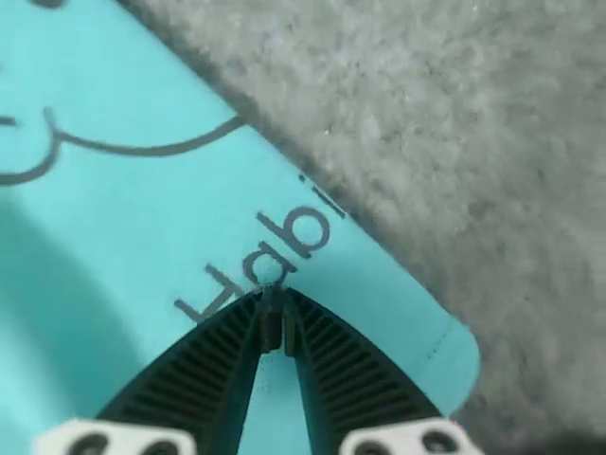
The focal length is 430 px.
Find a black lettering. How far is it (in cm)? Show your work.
Position in the image: (285, 232)
Edge pixels: (283, 239), (310, 207)
Span in the image = √((310 − 283)² + (239 − 207)²) = 42 px
True span ≈ 1.3 cm
Distance from the camera = focal length × true span / span in the image = 430 × 1.3 / 42 = 13.3 cm
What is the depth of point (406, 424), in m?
0.078
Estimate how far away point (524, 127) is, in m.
0.132
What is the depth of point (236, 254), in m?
0.129
